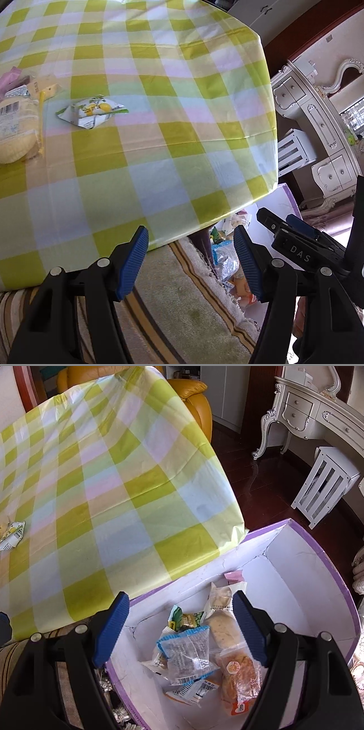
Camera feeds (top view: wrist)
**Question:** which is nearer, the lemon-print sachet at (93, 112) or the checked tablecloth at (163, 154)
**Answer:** The lemon-print sachet.

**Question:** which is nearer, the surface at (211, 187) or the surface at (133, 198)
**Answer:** The surface at (133, 198).

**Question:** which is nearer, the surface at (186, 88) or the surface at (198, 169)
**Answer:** The surface at (198, 169).

